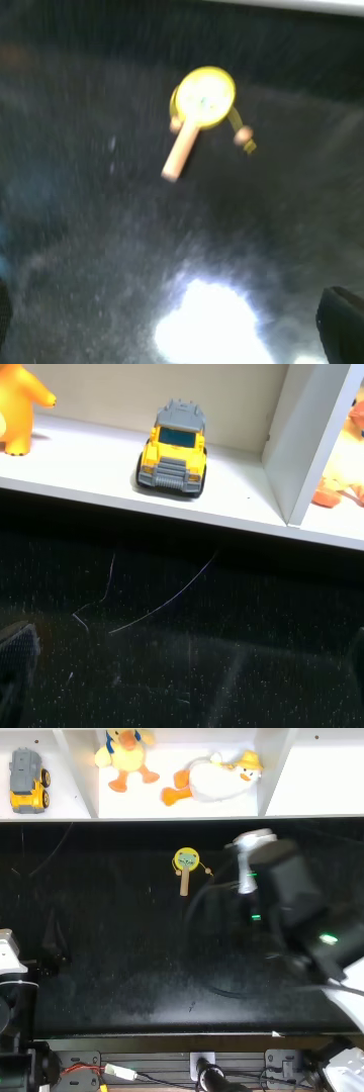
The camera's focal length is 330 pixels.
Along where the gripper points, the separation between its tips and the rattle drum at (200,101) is twenty-three centimetres.
